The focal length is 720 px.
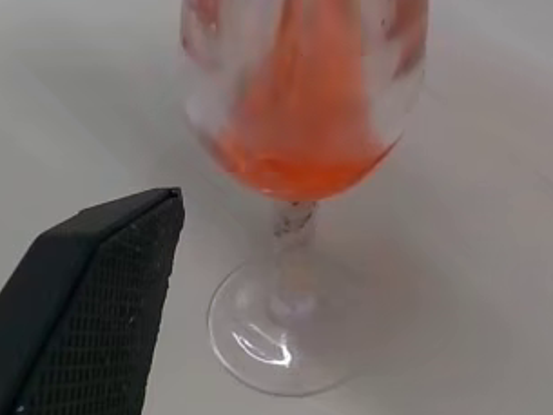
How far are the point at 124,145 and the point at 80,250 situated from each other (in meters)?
0.290

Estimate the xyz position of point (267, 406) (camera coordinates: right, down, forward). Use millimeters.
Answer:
(-2, 71, 265)

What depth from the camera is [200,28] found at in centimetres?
20.0

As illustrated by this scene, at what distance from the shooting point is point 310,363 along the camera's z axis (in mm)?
278

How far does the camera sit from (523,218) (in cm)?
33.0

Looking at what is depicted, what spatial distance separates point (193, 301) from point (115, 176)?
83mm

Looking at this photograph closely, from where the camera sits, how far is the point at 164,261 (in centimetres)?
10.0

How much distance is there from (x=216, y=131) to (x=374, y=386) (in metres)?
0.118

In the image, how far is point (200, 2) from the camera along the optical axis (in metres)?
0.195

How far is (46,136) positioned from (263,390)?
17.8 cm

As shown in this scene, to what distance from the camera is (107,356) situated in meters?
0.078

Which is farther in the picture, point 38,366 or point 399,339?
point 399,339

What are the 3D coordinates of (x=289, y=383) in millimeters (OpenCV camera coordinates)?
(5, 65, 272)

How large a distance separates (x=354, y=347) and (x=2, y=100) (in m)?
0.229

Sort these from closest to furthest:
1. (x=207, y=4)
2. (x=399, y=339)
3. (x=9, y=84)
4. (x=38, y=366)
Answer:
1. (x=38, y=366)
2. (x=207, y=4)
3. (x=399, y=339)
4. (x=9, y=84)

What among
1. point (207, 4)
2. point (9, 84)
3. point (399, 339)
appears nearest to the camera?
point (207, 4)

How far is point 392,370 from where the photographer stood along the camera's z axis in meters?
0.275

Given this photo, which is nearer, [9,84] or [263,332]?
[263,332]

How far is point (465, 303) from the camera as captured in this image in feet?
0.973

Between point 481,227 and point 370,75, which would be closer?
point 370,75

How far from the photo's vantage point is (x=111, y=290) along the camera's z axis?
0.080m

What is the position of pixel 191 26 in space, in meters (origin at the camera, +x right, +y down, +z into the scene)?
(-0.024, -0.052, 0.203)

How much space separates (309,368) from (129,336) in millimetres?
199
